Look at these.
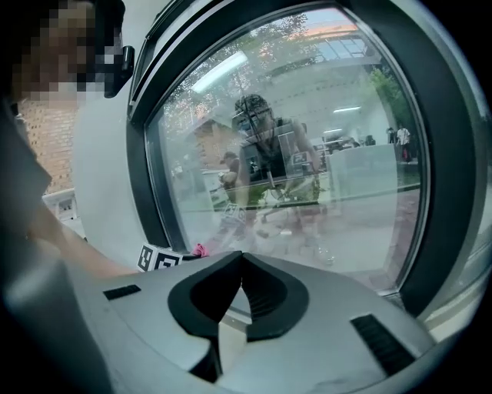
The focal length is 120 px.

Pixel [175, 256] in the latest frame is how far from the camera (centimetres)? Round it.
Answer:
Around 24 cm.
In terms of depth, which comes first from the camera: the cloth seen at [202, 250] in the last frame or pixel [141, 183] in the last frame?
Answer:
Going with the cloth seen at [202, 250] in the last frame.
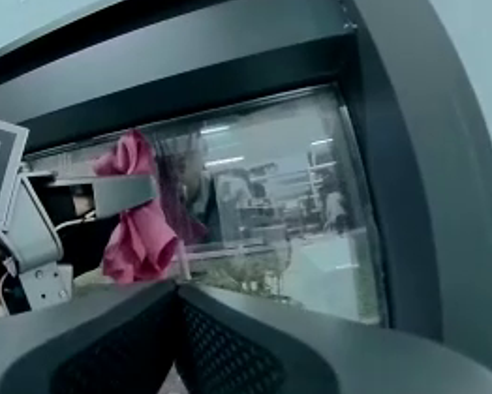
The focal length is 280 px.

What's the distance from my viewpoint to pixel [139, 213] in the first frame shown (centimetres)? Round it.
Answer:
Looks like 45 cm.
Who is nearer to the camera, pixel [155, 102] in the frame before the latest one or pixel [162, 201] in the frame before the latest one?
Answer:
I'd say pixel [155, 102] in the frame before the latest one.
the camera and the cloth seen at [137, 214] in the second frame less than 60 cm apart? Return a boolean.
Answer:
true
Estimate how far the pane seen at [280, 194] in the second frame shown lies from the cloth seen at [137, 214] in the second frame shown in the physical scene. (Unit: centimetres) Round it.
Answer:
About 15 cm, straight-line.
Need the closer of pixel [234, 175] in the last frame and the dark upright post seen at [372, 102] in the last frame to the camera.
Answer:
That's the dark upright post seen at [372, 102] in the last frame.
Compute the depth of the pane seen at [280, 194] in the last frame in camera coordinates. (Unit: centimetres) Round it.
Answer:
The pane seen at [280, 194] in the last frame sits about 32 cm away.
